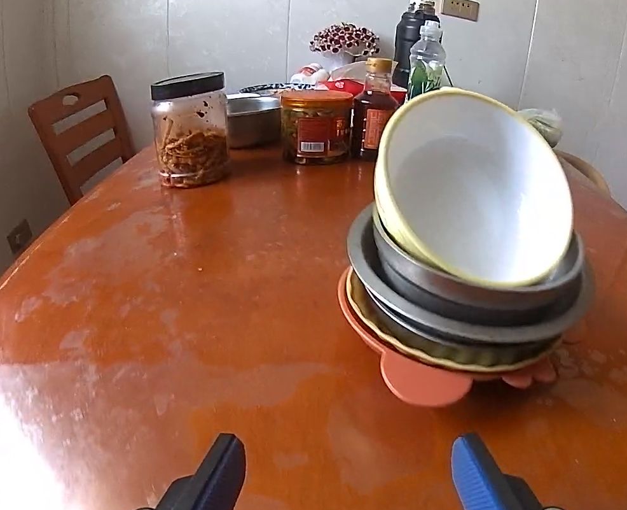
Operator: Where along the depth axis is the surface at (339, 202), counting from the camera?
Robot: 17 inches, roughly.
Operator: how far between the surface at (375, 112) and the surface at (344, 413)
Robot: roughly 17 inches
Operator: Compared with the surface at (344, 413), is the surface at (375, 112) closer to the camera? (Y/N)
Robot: N
